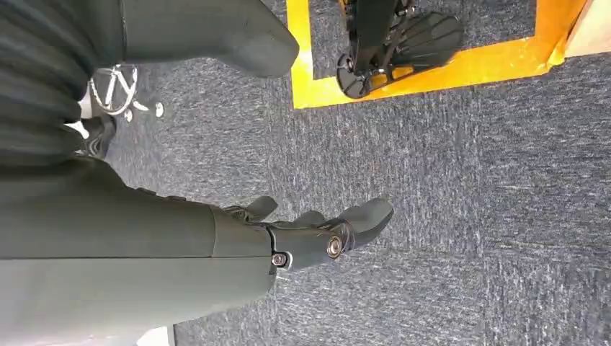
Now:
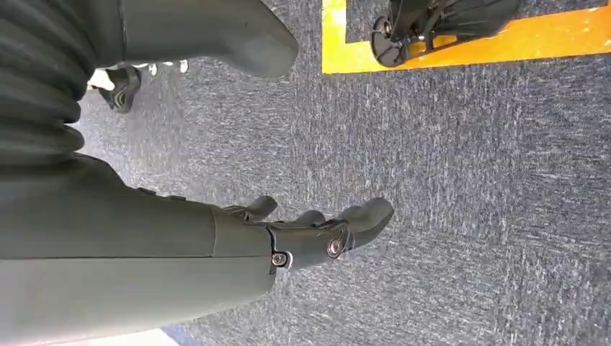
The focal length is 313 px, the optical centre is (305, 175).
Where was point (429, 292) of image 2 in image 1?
[417, 313]
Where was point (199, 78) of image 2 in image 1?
[175, 121]
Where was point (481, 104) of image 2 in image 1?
[442, 126]
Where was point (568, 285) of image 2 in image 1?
[544, 291]
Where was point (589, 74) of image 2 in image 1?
[530, 94]
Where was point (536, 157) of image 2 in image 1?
[497, 171]
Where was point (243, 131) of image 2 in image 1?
[221, 169]
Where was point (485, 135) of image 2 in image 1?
[450, 154]
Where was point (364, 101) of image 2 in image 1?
[336, 131]
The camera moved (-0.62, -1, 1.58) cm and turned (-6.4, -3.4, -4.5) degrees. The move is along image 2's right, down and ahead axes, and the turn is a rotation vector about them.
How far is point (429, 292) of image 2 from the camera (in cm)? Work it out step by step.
In image 1: (417, 313)
Lens distortion: small
Without the rotation = (417, 313) rotated by (6.4, 3.4, 4.5) degrees = (423, 284)
Disparity in y = 284 - 292 = -8 px, too small to triangulate
Depth by eye ≈ 64.5 cm
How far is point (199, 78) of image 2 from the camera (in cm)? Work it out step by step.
In image 1: (175, 121)
Lens distortion: small
Without the rotation = (175, 121) rotated by (6.4, 3.4, 4.5) degrees = (199, 76)
Disparity in y = 76 - 78 = -2 px, too small to triangulate
Depth by eye ≈ 101.4 cm
